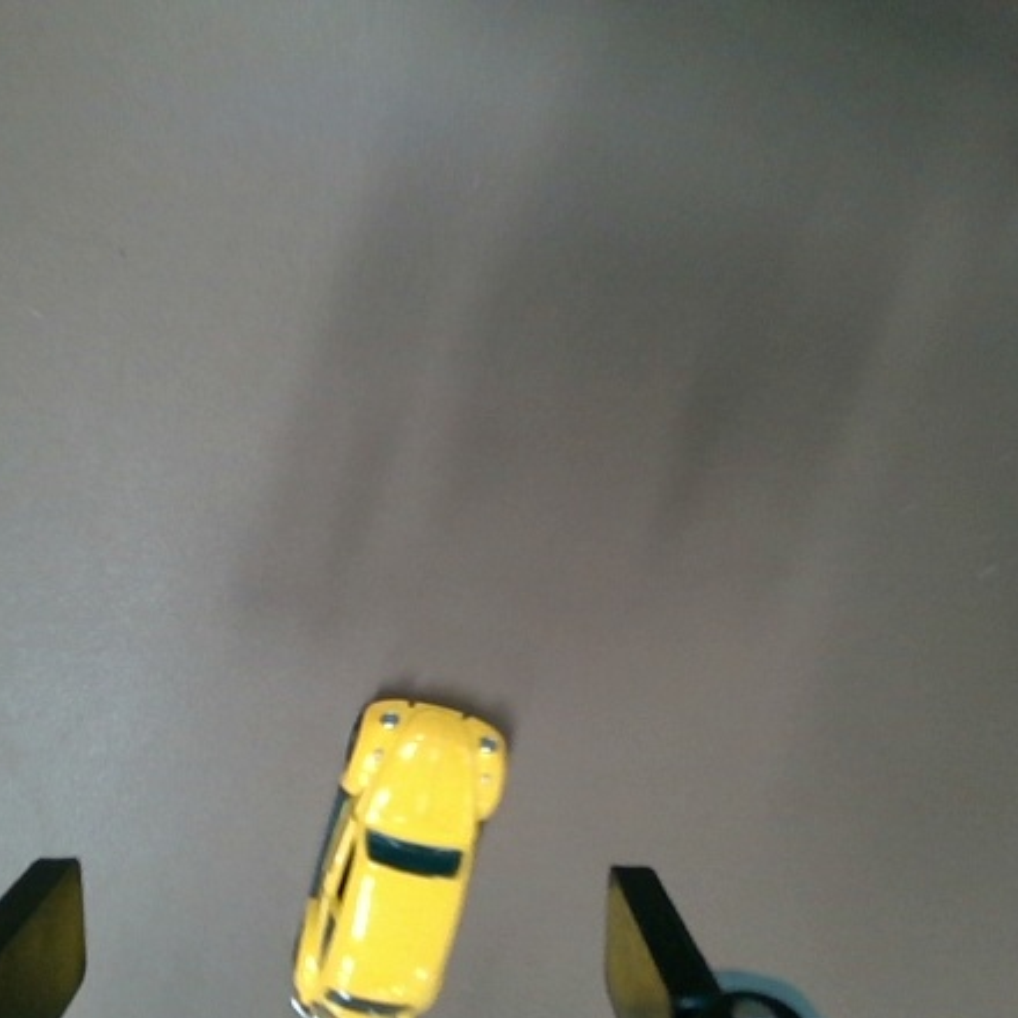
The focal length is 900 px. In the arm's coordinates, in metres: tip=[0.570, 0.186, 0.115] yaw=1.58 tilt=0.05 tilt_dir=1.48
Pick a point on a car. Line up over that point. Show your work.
Car: at (419, 787)
Spot straight below the gripper: (356, 703)
Error right in the picture ≈ 0.018 m
Error up in the picture ≈ -0.021 m
Picture right, in the arm's axes = (cos(yaw), sin(yaw)) = (cos(1.58), sin(1.58)) = (-0.009, 1.000)
Picture up, in the arm's axes = (-sin(yaw), cos(yaw)) = (-1.000, -0.009)
Move = error right × picture right + error up × picture up = 0.018 × (-0.009, 1.000) + (-0.021) × (-1.000, -0.009) = (0.021, 0.018) m
Target = tip + move = (0.570, 0.186) + (0.021, 0.018) = (0.591, 0.204) m
Length of the move = √(0.021² + 0.018²) = 0.028 m
Lined up already (within 0.02 m)? 0.028 ≥ 0.02, so no
